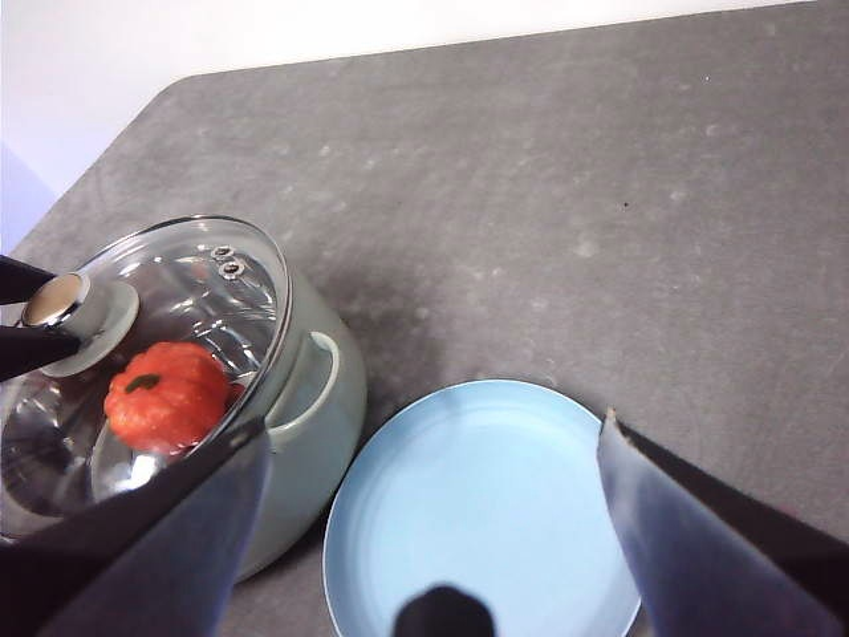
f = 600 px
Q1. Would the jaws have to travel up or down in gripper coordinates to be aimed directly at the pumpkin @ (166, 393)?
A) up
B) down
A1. B)

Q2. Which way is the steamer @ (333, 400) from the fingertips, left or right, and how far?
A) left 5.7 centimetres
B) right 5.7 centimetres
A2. A)

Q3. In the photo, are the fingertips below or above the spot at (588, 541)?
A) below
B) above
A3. B)

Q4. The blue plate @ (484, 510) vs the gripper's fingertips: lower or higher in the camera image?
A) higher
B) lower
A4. B)

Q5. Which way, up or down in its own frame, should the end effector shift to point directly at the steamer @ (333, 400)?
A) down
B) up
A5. A)

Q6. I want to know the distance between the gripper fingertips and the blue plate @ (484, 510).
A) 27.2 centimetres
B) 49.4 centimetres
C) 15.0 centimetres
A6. A)

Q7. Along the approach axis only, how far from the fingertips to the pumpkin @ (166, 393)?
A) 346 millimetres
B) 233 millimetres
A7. B)

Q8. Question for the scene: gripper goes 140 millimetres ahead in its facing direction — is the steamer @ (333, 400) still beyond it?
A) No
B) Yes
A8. B)

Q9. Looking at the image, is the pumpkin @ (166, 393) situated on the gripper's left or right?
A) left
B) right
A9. A)

